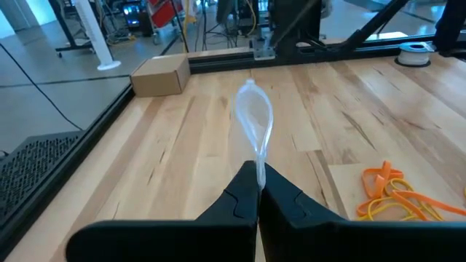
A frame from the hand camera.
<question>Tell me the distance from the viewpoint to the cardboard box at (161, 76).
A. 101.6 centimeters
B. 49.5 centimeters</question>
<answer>B</answer>
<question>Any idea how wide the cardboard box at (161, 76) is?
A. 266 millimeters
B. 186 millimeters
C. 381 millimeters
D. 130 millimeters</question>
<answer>D</answer>
